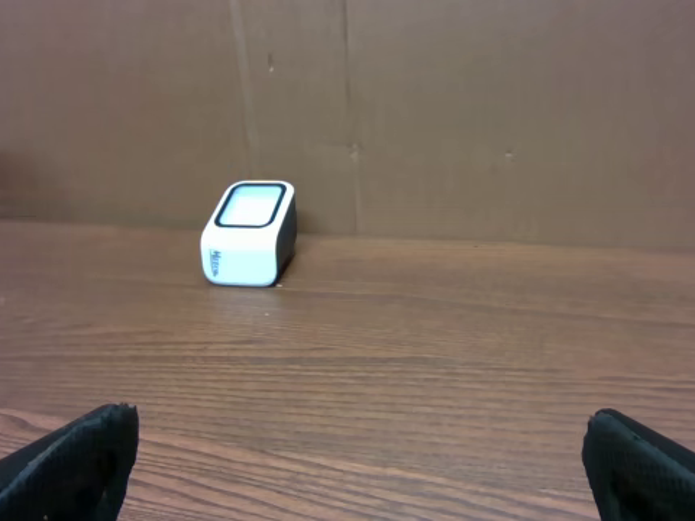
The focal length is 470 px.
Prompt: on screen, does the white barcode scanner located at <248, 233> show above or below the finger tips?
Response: Above.

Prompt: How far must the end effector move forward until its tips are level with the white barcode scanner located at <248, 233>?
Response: ~405 mm.

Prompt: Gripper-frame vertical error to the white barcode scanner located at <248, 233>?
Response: 116 mm down.

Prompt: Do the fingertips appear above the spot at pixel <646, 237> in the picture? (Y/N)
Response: N.

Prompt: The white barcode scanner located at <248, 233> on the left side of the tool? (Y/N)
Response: Y.

